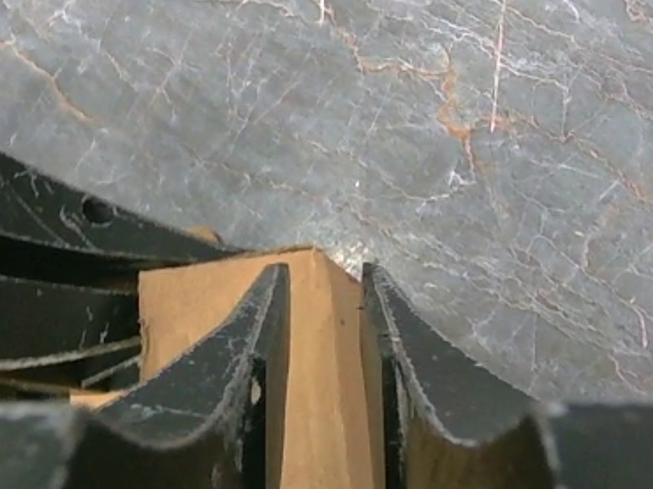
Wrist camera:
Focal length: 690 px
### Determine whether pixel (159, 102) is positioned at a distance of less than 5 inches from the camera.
No

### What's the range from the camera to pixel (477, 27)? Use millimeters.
Around 278 millimeters

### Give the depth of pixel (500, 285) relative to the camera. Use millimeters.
Around 256 millimeters

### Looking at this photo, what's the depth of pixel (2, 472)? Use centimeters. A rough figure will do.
Around 3 centimeters

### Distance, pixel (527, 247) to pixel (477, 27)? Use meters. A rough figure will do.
Around 0.09 meters

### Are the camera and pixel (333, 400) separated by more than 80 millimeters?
Yes

